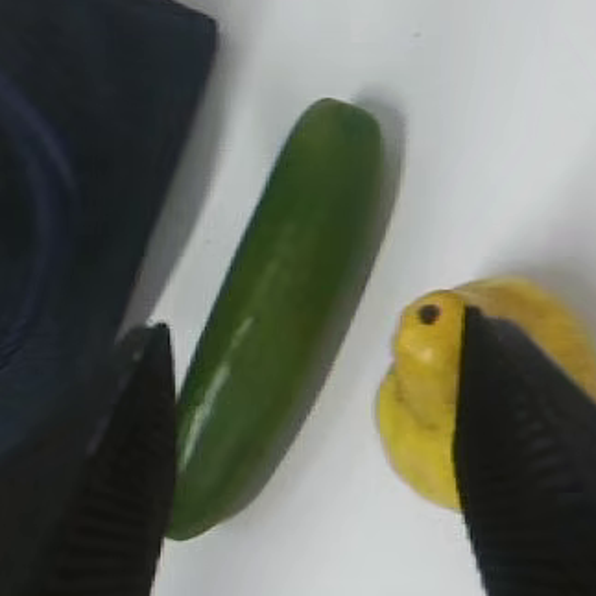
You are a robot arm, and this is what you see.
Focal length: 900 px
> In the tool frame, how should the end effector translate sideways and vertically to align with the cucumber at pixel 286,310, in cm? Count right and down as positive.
-0.8, 10.4
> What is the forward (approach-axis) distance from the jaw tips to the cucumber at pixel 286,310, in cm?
18.5
